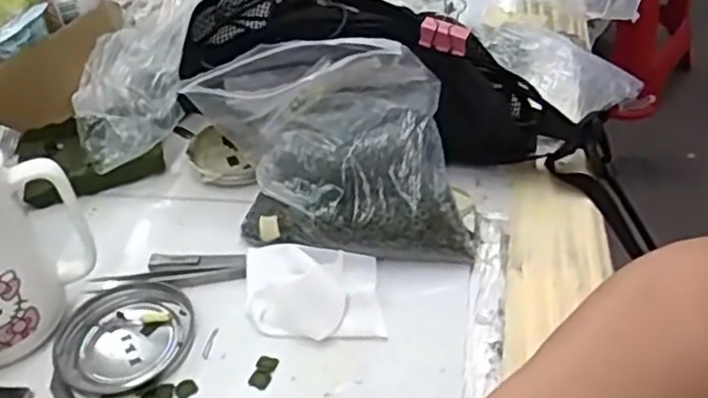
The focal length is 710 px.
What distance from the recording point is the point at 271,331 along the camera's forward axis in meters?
0.407

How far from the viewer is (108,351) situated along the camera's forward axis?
1.349 feet

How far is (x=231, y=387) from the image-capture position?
0.386 m

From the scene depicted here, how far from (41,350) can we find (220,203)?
0.504 feet

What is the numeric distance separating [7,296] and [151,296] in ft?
0.275

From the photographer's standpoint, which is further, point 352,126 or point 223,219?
point 223,219

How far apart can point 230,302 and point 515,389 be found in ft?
0.698

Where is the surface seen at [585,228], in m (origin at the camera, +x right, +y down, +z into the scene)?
(0.145, 0.018, 0.450)

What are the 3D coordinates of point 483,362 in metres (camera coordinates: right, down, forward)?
(0.068, 0.086, 0.383)

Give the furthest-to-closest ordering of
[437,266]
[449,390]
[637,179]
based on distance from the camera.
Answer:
[637,179]
[437,266]
[449,390]

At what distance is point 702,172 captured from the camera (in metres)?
1.713

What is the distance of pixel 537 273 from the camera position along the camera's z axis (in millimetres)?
422

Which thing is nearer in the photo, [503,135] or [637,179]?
[503,135]

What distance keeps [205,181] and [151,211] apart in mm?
44

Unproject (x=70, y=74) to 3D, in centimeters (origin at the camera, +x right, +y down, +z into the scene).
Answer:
(-24.8, -10.9, 60.4)

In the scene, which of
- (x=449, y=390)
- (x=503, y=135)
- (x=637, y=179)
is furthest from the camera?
(x=637, y=179)

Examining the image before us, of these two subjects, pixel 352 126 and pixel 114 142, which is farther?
pixel 114 142

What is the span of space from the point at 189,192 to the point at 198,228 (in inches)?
1.75

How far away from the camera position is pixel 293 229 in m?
0.442

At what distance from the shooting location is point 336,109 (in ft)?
1.531

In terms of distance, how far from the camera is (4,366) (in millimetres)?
405

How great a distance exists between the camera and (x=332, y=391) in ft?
1.244

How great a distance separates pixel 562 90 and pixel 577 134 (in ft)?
0.298
